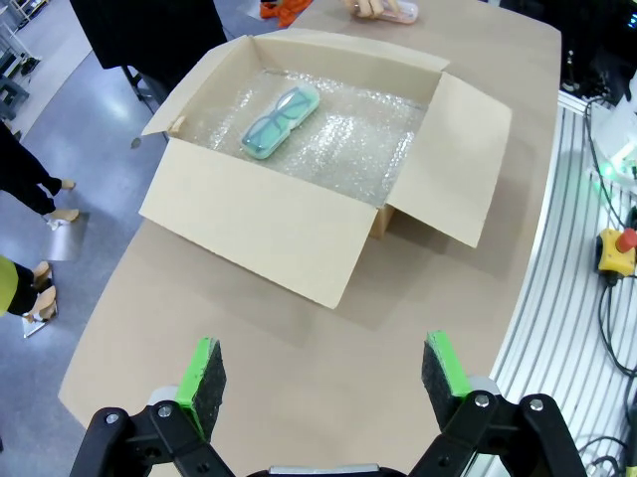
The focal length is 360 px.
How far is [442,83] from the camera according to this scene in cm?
46.3

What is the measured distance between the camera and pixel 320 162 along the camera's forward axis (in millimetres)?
561

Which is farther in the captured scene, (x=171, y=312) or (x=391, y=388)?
(x=171, y=312)

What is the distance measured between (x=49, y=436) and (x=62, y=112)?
223.0cm

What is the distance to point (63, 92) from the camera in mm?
2229

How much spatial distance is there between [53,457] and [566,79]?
129.05 inches

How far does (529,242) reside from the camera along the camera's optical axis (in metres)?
0.471

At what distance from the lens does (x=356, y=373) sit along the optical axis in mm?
445

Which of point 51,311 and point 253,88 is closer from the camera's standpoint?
point 253,88

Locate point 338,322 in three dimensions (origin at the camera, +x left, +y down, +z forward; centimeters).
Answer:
(-2.7, 10.5, 47.3)

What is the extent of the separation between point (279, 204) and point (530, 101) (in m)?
0.511

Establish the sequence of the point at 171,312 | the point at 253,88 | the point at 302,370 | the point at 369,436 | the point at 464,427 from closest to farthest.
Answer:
the point at 464,427 → the point at 369,436 → the point at 302,370 → the point at 171,312 → the point at 253,88

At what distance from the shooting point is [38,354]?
1.412 meters

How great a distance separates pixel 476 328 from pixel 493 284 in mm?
67

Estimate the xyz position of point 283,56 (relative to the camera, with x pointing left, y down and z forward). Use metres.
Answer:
(0.065, -0.346, 0.602)

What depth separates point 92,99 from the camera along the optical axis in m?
2.096

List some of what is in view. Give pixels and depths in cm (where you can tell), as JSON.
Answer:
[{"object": "open cardboard box", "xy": [269, 224], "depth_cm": 44.6}, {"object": "mint-green glasses case", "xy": [280, 121]}]

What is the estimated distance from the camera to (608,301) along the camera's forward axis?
1.740 feet
